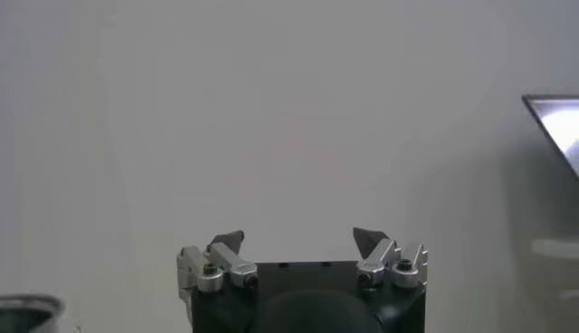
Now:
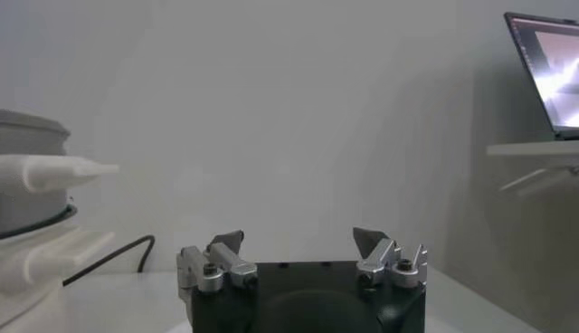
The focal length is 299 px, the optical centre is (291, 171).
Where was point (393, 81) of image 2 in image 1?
[412, 173]
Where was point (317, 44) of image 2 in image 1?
[328, 143]
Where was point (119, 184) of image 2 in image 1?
[129, 306]
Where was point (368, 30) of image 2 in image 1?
[379, 124]
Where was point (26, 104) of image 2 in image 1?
[42, 229]
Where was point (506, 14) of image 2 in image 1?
[524, 98]
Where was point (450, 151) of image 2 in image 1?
[486, 242]
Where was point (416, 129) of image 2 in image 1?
[444, 221]
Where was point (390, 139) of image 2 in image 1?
[416, 235]
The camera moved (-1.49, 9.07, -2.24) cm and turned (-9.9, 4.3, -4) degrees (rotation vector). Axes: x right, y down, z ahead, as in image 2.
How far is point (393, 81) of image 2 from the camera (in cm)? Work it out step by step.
In image 1: (412, 173)
Lens distortion: small
With the camera's turn undone = (412, 173) rotated by (9.9, -4.3, 4) degrees = (389, 129)
Shift in y = 129 − 81 = 48 px
Pixels from centre = 129 − 171 = -42 px
Depth = (focal length × move down − pixels from centre × move ahead) / shift = (299 × 9.07 − (-42) × (-2.24)) / 48 = (2711.93 − 94.08) / 48 = 2617.85 / 48 = 54.5 cm
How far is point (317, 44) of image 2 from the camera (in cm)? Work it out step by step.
In image 1: (328, 143)
Lens distortion: small
With the camera's turn undone = (328, 143) rotated by (9.9, -4.3, 4) degrees = (310, 92)
Shift in y = 92 − 44 = 48 px
Pixels from centre = 92 − 171 = -79 px
Depth = (focal length × move down − pixels from centre × move ahead) / shift = (299 × 9.07 − (-79) × (-2.24)) / 48 = (2711.93 − 176.96) / 48 = 2534.97 / 48 = 52.8 cm
